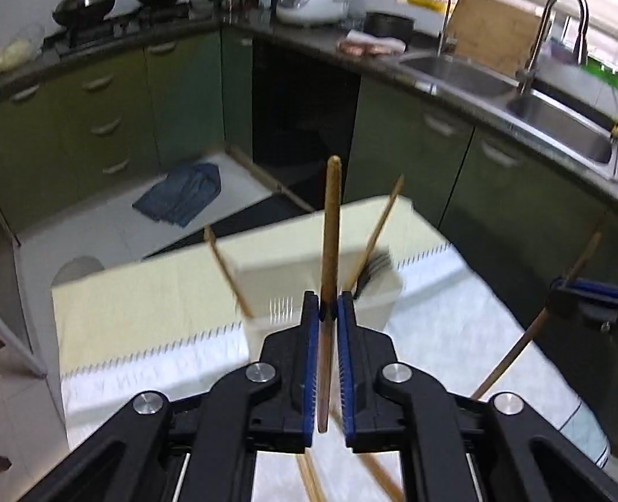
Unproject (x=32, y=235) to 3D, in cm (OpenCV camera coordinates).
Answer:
(-141.7, -3.6, 142.8)

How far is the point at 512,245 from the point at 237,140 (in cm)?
148.5

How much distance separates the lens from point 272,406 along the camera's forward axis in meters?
0.078

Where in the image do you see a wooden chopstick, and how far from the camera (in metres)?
[329,253], 0.123 metres

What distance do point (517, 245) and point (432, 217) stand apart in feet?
0.972

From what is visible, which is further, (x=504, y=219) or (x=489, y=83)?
(x=489, y=83)

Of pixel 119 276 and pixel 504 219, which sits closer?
pixel 119 276

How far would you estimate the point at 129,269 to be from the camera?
49.4cm

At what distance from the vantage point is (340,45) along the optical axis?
1.034 meters

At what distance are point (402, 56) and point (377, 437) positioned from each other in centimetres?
126.4

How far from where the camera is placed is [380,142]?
1100mm

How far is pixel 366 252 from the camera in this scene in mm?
335

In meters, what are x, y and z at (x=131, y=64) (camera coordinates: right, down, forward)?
(-0.796, -0.797, 1.279)

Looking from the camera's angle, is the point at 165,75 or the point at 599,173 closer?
the point at 599,173

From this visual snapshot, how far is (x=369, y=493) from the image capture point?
1.019 ft

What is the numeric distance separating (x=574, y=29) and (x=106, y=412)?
5.599ft

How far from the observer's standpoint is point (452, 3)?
3.780ft

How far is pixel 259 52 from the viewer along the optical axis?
1327 mm
